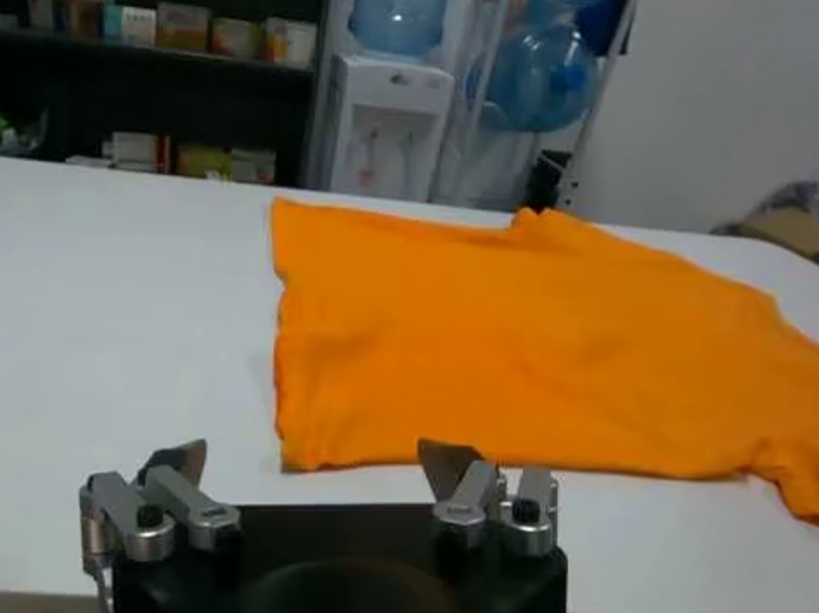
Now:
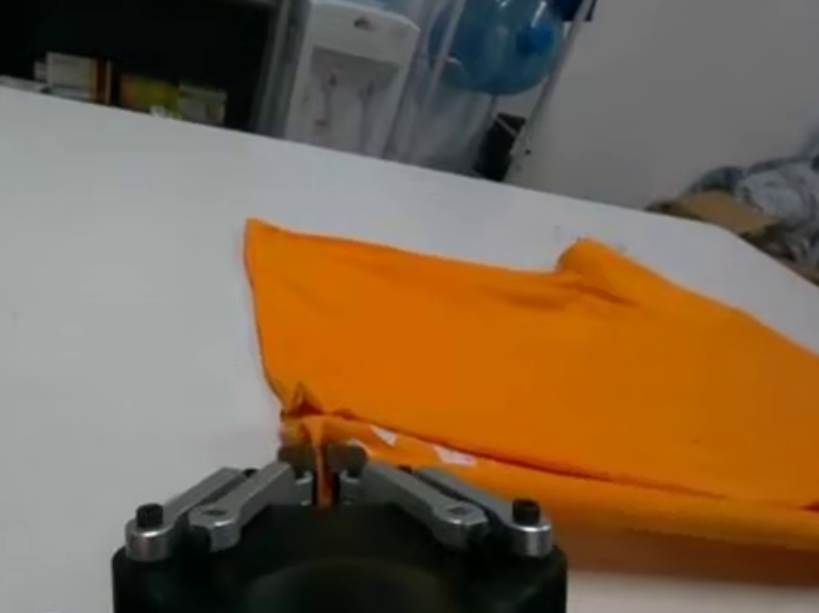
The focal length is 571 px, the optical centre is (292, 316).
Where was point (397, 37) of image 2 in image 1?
[432, 88]
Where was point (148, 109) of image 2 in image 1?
[203, 175]
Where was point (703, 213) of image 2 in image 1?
[774, 233]
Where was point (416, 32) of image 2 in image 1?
[451, 81]
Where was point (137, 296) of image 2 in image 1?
[189, 330]
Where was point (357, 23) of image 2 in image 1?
[393, 79]
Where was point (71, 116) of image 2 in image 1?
[133, 186]
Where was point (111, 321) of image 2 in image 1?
[168, 350]
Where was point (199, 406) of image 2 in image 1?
[241, 415]
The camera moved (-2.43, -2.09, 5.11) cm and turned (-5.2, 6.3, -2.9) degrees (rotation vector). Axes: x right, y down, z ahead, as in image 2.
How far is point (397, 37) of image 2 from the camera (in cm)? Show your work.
Match in image 1: (432, 88)
Lens distortion: small
Without the rotation = (432, 88) rotated by (5.2, -6.3, 2.9) degrees = (384, 37)
Parallax in x = 384 - 397 = -13 px
Pixels from centre = 384 - 292 = 92 px
Depth = (focal length × move right - pixels from centre × move ahead) / parallax = (571 × (-2.43) - 92 × 5.11) / (-13) = (-1387.53 - 470.12) / (-13) = -1857.65 / (-13) = 142.9 cm
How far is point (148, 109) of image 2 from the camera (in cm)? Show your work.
Match in image 1: (203, 175)
Lens distortion: small
Without the rotation = (203, 175) rotated by (5.2, -6.3, 2.9) degrees = (143, 108)
Parallax in x = 143 - 148 = -5 px, too small to triangulate
Depth ≈ 169.3 cm
